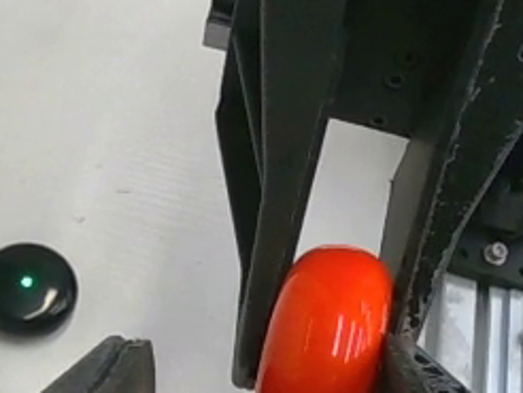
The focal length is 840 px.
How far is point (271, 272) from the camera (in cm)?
16.2
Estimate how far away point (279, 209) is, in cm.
15.9
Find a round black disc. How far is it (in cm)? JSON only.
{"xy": [28, 285], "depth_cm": 40.2}
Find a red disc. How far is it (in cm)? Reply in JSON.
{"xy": [326, 338], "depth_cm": 14.3}
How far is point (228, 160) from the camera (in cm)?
20.1
